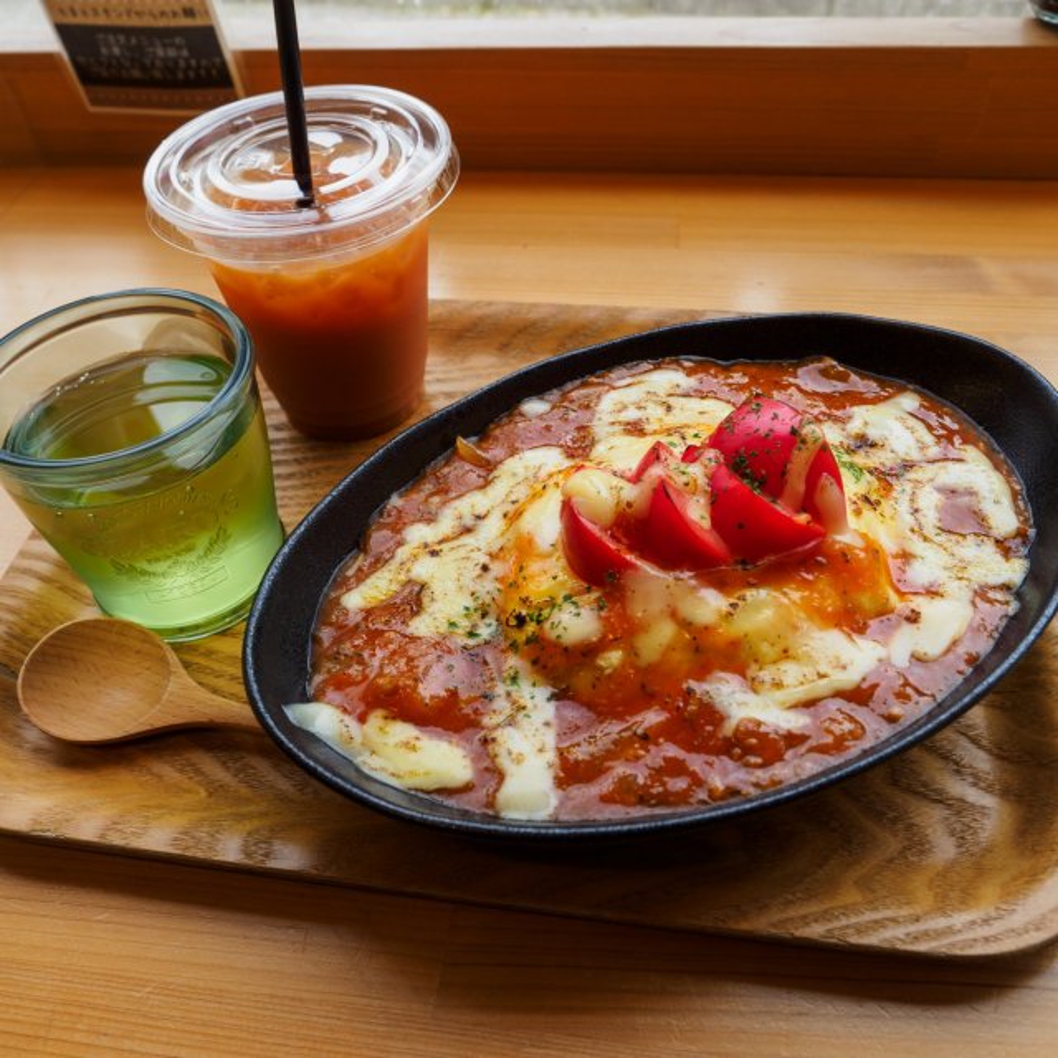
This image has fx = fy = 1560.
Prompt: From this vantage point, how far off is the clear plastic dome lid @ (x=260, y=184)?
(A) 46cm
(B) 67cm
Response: A

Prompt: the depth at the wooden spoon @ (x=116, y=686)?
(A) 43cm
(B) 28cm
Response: A

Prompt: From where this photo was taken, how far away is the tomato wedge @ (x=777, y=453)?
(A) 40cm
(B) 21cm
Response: A

